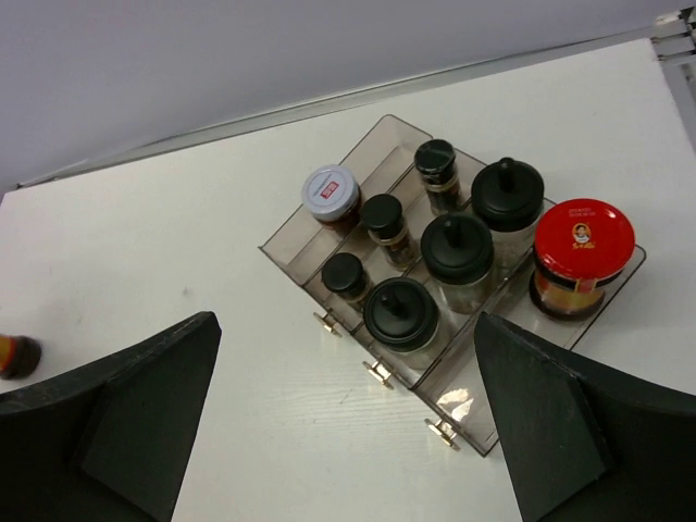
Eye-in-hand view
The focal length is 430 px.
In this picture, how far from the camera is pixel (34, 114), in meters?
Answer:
0.703 meters
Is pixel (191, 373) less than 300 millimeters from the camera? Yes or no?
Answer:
yes
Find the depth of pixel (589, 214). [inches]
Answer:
12.3 inches
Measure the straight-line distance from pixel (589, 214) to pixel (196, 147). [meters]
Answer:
0.595 meters
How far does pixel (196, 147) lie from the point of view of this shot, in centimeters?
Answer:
70.2 centimeters
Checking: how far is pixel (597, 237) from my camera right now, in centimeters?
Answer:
30.5 centimeters
